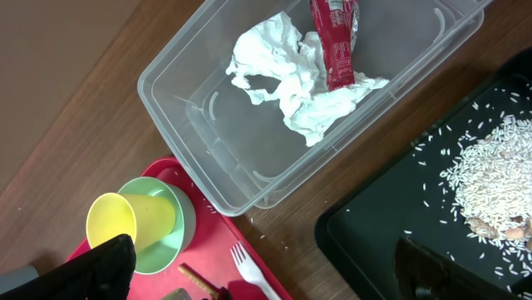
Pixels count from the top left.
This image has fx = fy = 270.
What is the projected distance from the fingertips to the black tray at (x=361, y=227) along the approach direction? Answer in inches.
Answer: 6.4 inches.
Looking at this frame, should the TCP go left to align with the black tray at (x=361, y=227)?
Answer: No.
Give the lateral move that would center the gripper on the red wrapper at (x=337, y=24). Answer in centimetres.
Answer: 7.9 centimetres right.
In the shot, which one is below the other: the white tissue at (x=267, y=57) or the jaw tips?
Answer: The jaw tips.
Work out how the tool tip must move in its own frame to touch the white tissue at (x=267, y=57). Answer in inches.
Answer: 0.1 inches right / 1.6 inches up / 9.0 inches forward.
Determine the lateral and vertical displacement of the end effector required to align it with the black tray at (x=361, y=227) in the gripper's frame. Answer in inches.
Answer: 4.2 inches right / 5.1 inches down.
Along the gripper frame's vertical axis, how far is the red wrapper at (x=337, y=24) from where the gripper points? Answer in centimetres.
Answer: 7.3 centimetres up.
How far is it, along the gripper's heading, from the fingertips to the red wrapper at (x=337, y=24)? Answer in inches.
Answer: 9.9 inches.
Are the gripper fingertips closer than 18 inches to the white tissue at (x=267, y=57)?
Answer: Yes.
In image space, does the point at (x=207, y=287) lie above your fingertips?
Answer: No.
